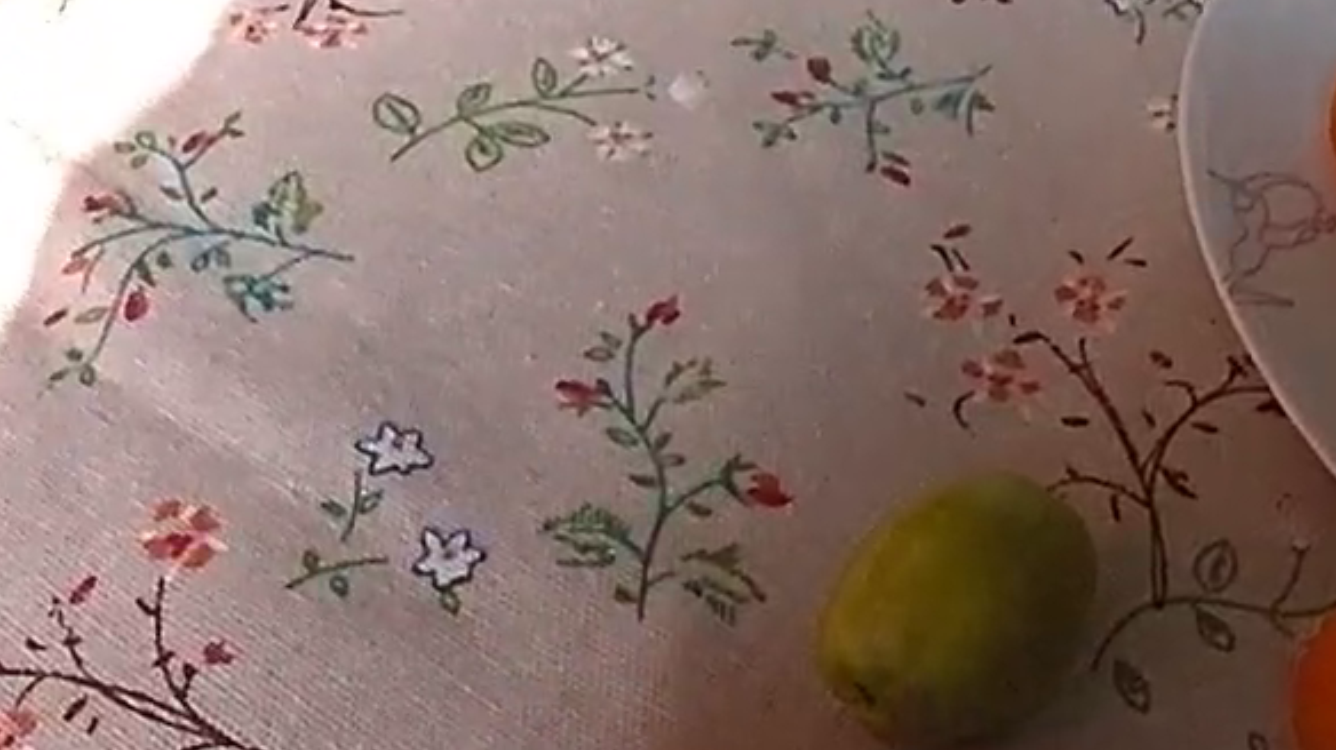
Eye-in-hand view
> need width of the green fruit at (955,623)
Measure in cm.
3.5
